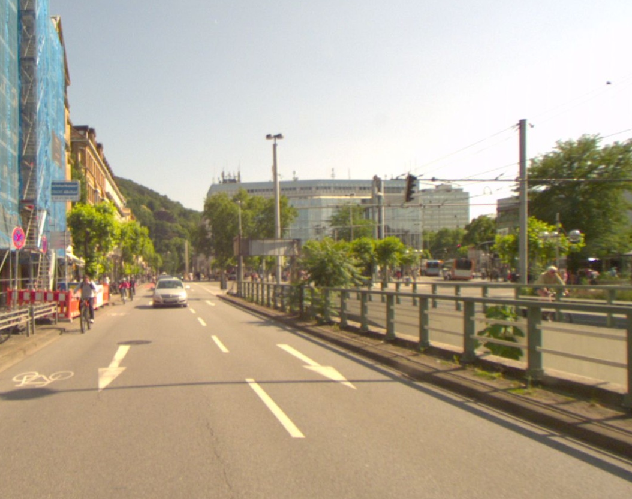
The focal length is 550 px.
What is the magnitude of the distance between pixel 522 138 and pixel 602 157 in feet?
115

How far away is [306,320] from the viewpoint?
739 inches

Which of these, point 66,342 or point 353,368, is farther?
point 66,342

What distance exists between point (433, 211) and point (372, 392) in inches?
1042

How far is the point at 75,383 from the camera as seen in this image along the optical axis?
8.10m

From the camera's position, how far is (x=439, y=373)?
986 centimetres

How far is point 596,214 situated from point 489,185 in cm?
4459

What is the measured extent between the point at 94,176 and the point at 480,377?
187ft

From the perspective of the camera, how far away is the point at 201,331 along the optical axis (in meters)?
16.5

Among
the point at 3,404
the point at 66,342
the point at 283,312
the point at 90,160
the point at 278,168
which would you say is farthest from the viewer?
the point at 90,160

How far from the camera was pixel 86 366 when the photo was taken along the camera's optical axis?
386 inches

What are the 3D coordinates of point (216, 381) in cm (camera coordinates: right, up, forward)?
(-164, -216, 869)

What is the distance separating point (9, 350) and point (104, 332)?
15.6ft

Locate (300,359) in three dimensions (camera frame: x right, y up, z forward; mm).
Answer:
(-444, -2324, 11755)

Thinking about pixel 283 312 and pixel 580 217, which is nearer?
pixel 283 312

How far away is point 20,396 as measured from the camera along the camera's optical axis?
7065 millimetres

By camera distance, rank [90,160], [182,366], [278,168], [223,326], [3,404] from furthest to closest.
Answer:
[90,160] → [278,168] → [223,326] → [182,366] → [3,404]

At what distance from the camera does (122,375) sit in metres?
8.82

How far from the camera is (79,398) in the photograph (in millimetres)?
7052

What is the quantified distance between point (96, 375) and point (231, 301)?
80.4 feet

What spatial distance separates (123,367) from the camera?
9.54m

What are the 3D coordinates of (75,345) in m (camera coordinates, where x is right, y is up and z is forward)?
(-5.95, -2.40, 12.47)

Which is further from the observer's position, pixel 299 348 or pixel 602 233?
pixel 602 233
